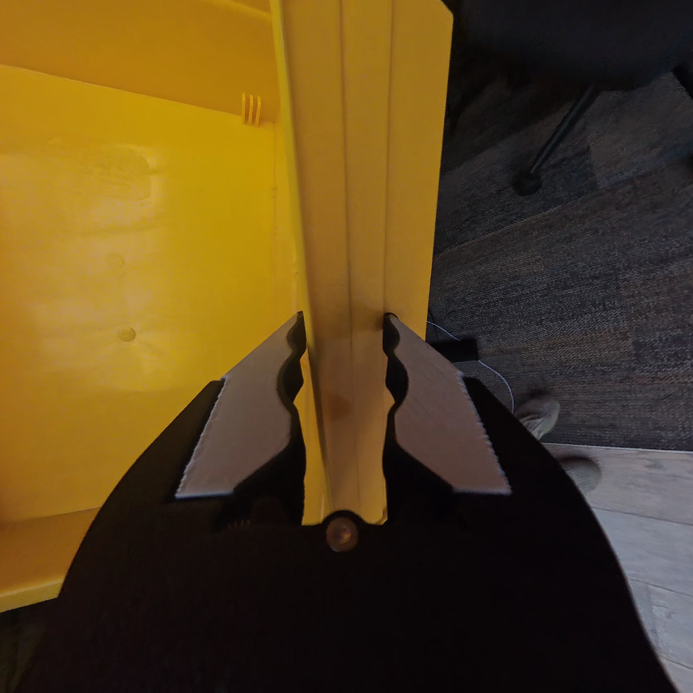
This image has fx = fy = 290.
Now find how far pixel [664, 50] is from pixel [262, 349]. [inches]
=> 31 inches
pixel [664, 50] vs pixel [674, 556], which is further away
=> pixel [674, 556]
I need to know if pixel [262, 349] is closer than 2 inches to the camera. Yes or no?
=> no
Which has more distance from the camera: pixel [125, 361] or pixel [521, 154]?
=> pixel [521, 154]
